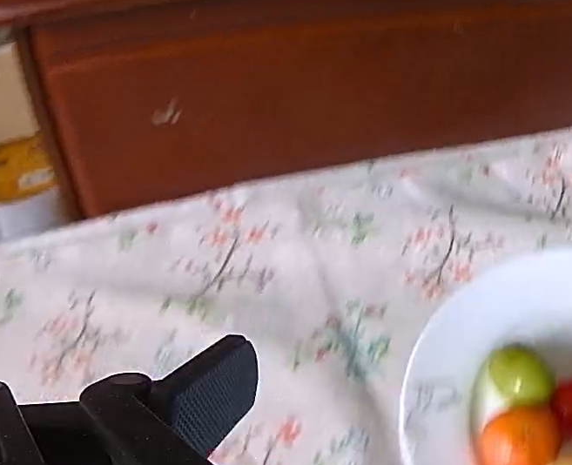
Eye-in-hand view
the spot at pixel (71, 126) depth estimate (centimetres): 33.0
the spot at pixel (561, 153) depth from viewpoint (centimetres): 38.9
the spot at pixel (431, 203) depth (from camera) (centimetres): 35.9
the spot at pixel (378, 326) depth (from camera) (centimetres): 31.6
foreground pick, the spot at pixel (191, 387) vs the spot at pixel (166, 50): spot at pixel (191, 387)
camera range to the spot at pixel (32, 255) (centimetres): 36.1
